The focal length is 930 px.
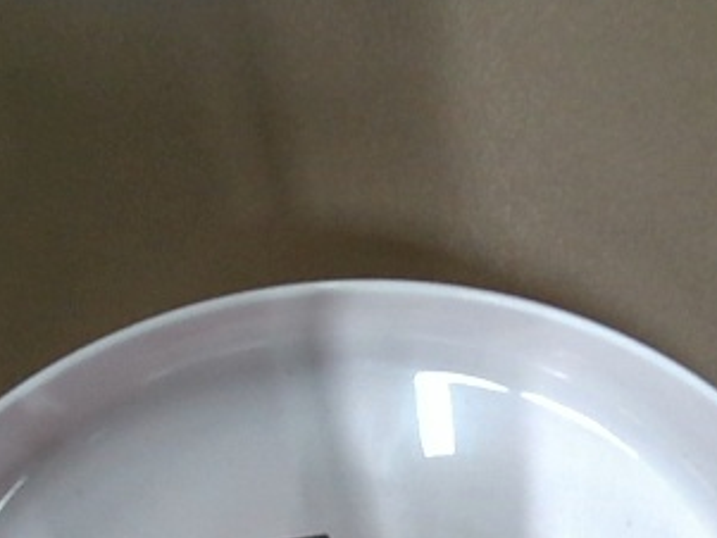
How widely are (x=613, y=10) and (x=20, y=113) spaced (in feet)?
0.307

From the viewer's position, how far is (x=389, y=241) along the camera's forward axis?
0.151 meters

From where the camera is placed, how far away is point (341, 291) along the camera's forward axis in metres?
0.135

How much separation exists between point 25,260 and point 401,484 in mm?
70

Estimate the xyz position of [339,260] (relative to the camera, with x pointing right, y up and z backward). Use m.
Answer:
(-0.003, 0.001, -0.150)

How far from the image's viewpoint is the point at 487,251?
0.152 m

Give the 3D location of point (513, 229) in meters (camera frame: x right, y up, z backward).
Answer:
(0.025, 0.006, -0.152)

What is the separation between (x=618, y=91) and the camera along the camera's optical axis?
152mm

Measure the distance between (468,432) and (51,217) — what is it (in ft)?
0.244

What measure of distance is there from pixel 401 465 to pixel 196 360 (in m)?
0.037

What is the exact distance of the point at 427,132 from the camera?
0.492 ft

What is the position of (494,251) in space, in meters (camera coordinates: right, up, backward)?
(0.022, 0.003, -0.152)

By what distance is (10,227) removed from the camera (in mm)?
146

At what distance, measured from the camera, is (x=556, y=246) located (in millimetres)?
153

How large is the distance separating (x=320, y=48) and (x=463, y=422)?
6.3 centimetres

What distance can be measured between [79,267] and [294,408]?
1.60 inches

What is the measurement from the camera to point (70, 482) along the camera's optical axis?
142 millimetres

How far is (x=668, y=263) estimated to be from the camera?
15.5 centimetres
